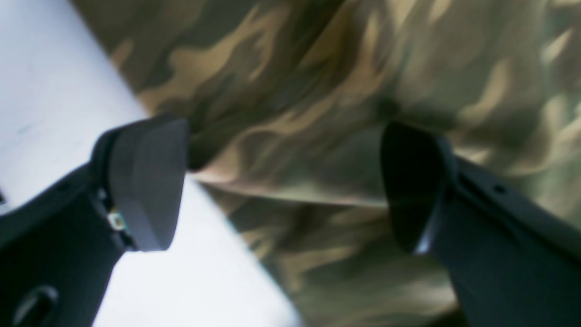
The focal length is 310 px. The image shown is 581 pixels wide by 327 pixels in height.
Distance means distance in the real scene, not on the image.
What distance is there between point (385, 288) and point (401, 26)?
0.12 metres

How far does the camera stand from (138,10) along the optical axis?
0.15 metres

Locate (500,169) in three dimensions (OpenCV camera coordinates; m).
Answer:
(0.090, 0.003, 0.137)

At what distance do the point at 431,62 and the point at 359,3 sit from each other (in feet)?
0.13

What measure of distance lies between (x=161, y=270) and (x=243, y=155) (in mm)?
72

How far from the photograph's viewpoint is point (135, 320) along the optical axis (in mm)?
154

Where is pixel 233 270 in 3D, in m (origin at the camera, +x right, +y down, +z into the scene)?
(-0.029, 0.055, 0.159)

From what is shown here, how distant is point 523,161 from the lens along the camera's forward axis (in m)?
0.14

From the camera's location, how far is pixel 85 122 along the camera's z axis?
5.70 inches

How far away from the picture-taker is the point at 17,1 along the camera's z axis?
136 millimetres

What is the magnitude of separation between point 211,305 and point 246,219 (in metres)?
0.05

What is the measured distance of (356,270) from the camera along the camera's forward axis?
0.518ft

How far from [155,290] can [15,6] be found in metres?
0.15

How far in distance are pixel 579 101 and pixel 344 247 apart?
0.12 m

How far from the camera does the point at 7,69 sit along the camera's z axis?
137mm

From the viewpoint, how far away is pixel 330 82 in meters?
0.15

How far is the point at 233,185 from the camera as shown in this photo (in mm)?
147

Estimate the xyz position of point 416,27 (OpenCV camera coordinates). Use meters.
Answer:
(0.052, -0.056, 0.129)
